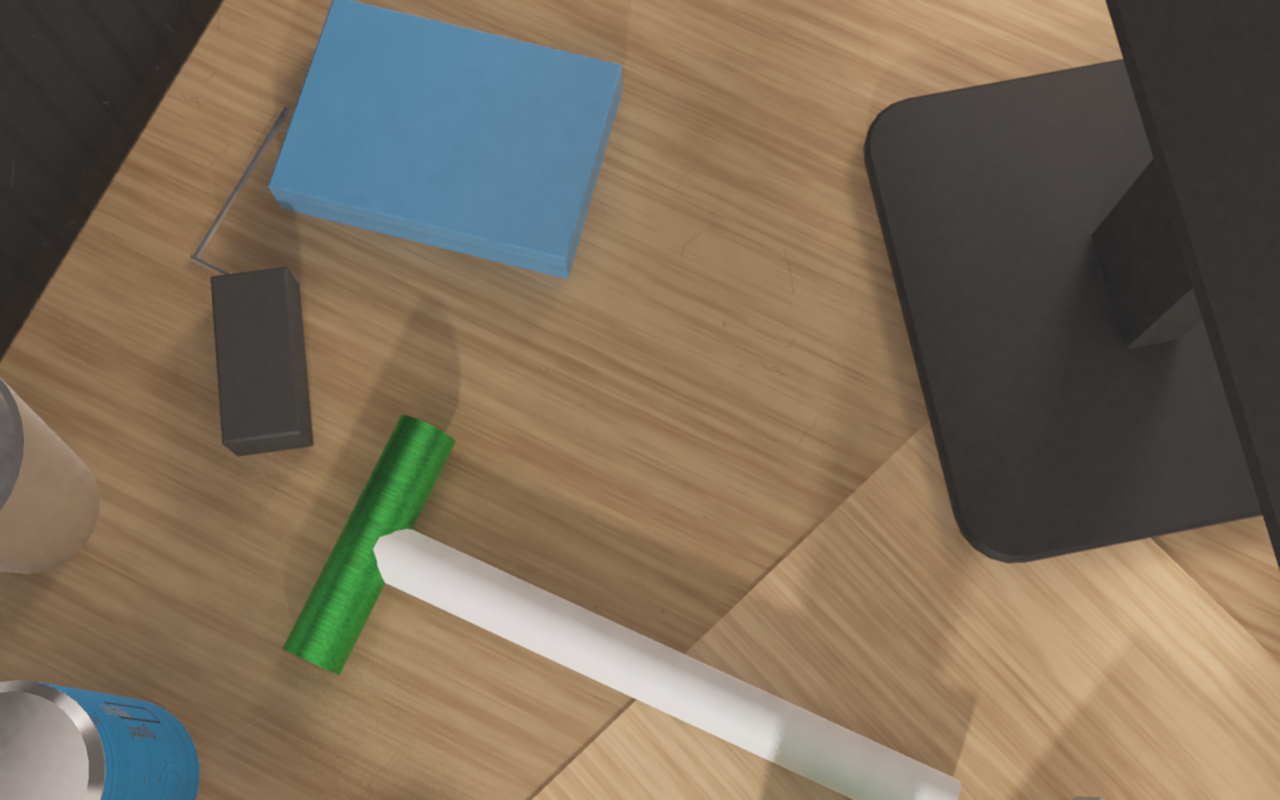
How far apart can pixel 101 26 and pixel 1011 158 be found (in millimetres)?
419

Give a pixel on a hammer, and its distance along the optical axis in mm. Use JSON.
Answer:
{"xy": [569, 634], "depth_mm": 615}

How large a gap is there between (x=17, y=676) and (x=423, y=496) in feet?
0.623

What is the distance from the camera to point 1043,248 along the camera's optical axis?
673 mm

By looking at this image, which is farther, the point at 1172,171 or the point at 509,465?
the point at 509,465

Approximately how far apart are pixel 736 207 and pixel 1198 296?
0.219m

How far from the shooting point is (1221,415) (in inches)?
25.73

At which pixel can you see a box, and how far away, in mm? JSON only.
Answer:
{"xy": [448, 137], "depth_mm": 670}

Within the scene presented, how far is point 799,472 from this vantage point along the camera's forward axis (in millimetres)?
660

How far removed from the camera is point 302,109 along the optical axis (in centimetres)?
67.4

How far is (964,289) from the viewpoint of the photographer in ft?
2.193

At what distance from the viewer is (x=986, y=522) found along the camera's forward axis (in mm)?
642

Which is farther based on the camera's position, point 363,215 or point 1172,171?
point 363,215

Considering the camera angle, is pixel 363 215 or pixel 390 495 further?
pixel 363 215

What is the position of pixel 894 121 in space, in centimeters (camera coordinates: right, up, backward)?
(11.7, 12.8, -68.9)

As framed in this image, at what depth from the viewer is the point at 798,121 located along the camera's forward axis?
0.702 metres

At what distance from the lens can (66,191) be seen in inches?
28.02

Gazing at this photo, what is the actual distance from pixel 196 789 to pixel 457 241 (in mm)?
259

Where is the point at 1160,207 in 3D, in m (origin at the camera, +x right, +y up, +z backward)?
(0.207, 0.077, -0.595)
